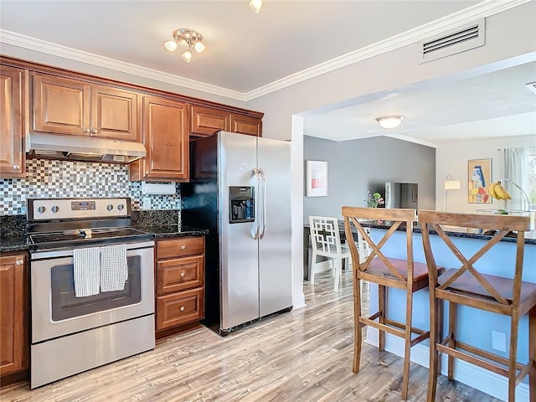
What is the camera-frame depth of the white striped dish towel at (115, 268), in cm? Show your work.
Edge pixels: (114, 245), (114, 291)
Real size parallel to the image plane ≈ 33.7 cm
Size in the image = 291 - 245 = 46 px
Focal length ≈ 320 px
Depth = focal length · real size / size in the image = 320 · 33.7 / 46 = 234.4 cm
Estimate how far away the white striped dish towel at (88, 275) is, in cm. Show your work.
Edge pixels: (86, 247), (86, 296)
Real size parallel to the image plane ≈ 34.2 cm
Size in the image = 296 - 247 = 49 px
Depth = focal length · real size / size in the image = 320 · 34.2 / 49 = 223.3 cm
